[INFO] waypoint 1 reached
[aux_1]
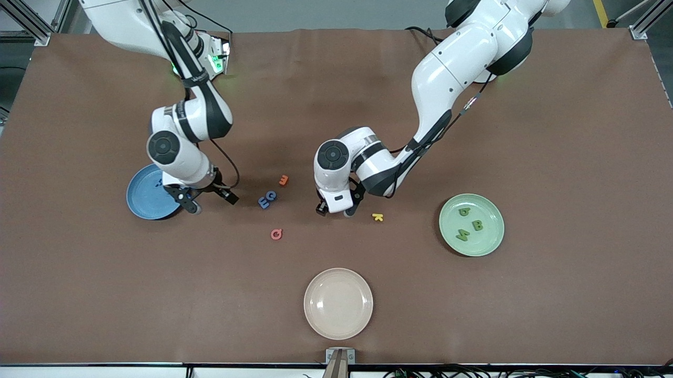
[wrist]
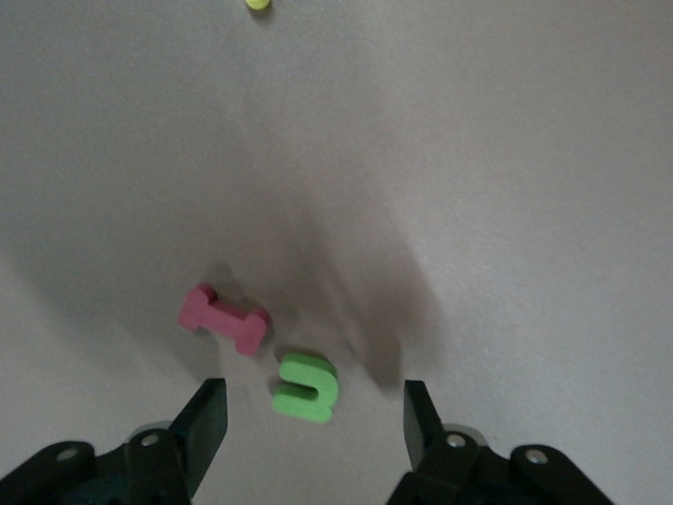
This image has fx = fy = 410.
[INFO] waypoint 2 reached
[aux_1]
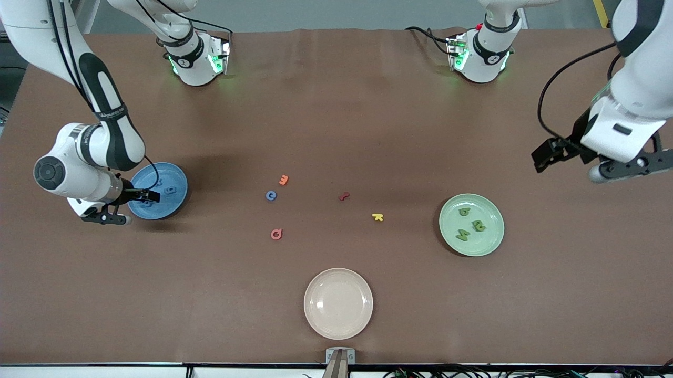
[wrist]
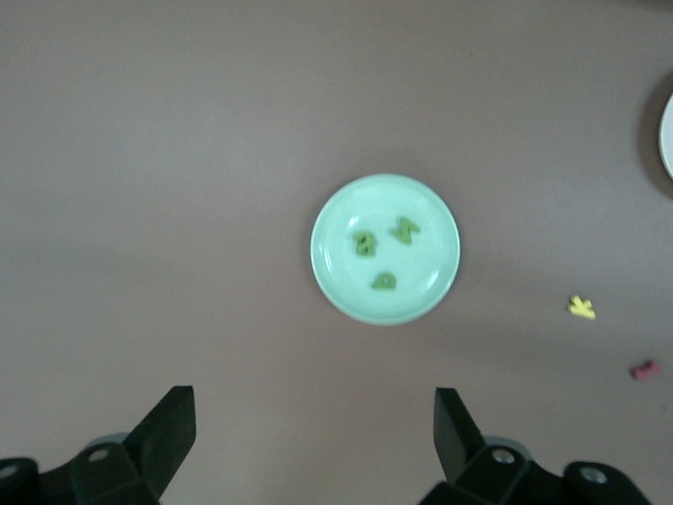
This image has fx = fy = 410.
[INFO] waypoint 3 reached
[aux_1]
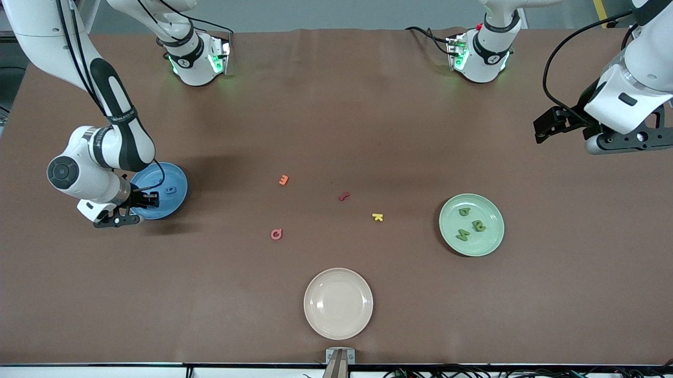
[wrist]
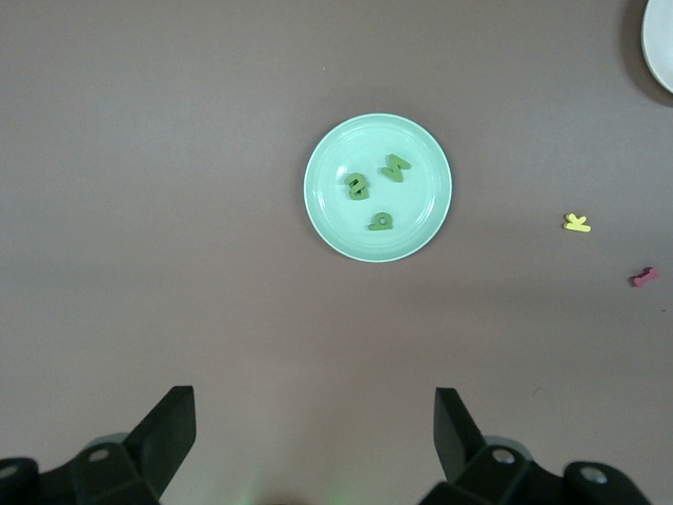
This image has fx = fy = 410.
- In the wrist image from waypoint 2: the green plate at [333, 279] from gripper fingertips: 16 inches
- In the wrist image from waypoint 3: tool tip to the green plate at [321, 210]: 17 inches
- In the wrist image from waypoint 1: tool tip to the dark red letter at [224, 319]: 2 inches
